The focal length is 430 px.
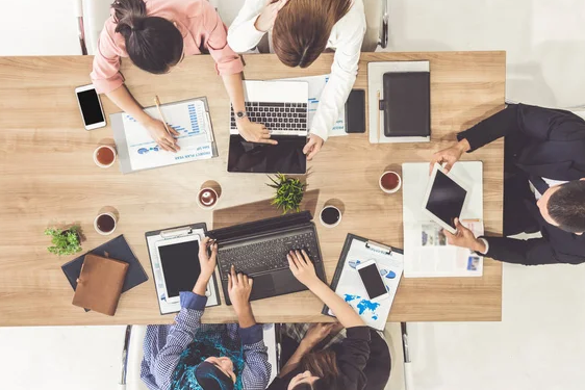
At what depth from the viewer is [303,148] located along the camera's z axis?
1.64 meters

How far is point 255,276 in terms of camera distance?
5.43ft

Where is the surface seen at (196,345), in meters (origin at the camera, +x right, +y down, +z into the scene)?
(-0.39, 0.61, 1.73)

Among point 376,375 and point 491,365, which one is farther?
point 491,365

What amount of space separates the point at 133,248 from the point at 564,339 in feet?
7.70

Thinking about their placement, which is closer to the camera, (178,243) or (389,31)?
(178,243)

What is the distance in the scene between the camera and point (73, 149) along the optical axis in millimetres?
1680

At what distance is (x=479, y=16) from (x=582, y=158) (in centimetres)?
126

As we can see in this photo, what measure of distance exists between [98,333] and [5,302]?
33.4 inches

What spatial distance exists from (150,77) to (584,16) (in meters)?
2.38

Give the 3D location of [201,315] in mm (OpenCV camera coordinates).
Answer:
(-353, 468, 1665)

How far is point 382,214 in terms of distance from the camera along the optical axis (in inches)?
65.1

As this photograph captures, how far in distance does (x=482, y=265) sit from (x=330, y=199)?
0.63 metres

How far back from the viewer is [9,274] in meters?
1.70

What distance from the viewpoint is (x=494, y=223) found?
1.65 metres

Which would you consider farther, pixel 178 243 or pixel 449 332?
pixel 449 332

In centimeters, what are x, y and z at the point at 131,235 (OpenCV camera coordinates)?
(-63, 16, 168)

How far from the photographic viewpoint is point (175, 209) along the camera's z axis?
1.68 meters

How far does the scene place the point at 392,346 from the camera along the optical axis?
191 cm

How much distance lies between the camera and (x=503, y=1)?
2.41 meters

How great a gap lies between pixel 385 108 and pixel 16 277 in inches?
62.2
